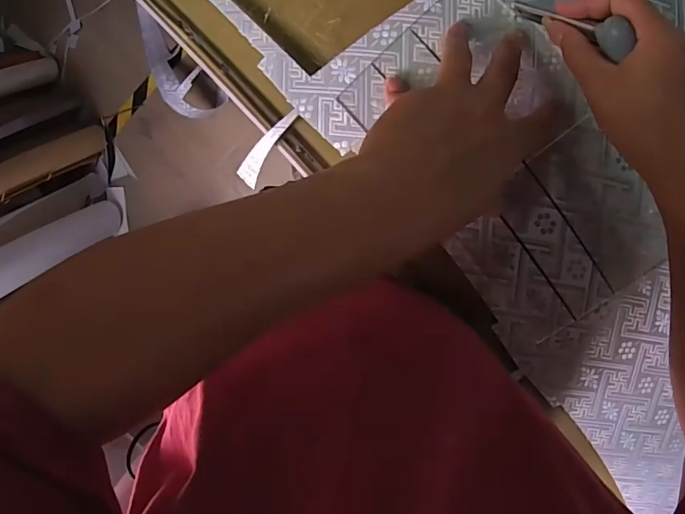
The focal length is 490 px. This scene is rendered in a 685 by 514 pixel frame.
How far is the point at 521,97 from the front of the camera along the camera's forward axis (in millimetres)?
330

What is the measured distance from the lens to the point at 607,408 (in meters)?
0.39

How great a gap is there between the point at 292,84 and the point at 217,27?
0.273 feet

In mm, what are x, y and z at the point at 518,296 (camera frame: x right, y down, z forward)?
(139, 29, 371)

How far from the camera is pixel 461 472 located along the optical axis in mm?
207

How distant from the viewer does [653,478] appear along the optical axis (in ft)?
1.30

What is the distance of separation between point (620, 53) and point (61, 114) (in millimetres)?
1558

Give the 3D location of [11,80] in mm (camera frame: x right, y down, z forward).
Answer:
(-1140, -643, 1335)

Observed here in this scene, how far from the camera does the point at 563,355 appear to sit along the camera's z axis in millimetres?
378

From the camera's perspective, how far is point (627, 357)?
368 mm

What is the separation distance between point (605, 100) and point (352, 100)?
180 millimetres

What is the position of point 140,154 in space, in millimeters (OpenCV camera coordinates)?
(-603, -318, 1367)

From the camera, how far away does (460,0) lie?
1.039 ft

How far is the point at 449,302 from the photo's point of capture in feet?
1.25

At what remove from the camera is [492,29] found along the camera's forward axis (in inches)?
12.52
